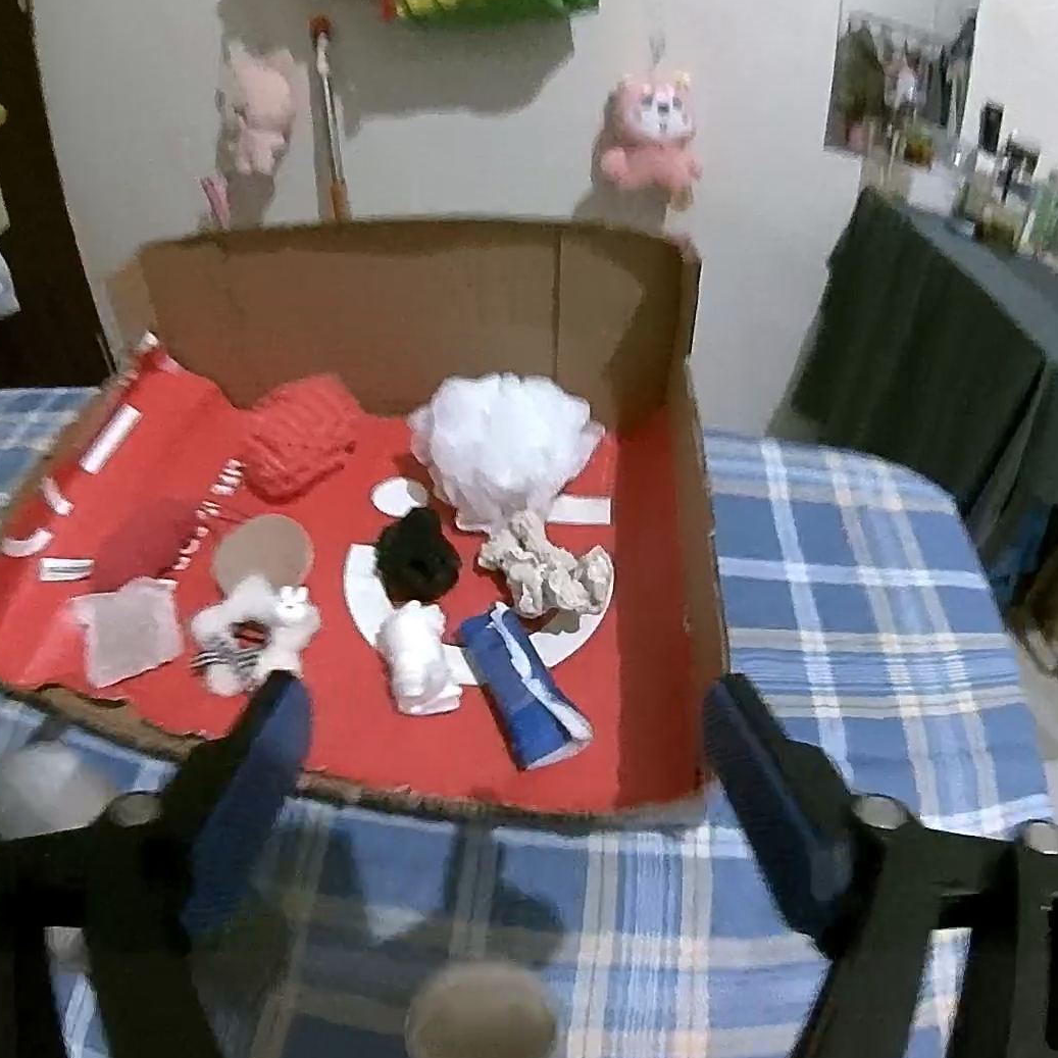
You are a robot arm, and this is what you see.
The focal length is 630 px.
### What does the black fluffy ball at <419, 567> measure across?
38 millimeters

